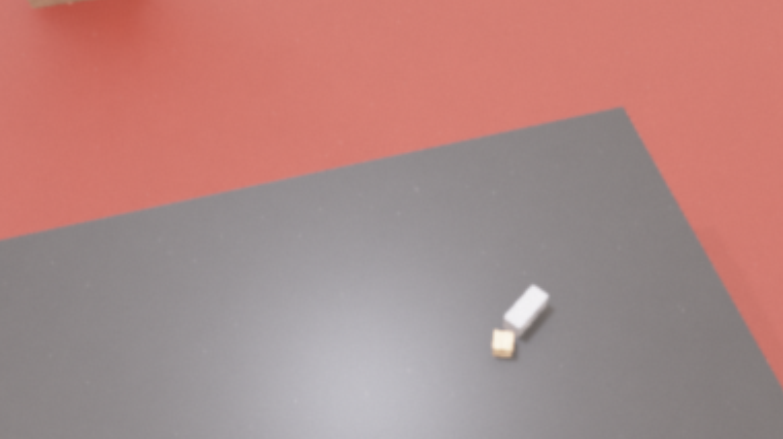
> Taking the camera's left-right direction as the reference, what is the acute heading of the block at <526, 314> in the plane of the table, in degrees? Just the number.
47
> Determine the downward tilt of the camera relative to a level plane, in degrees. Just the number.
54
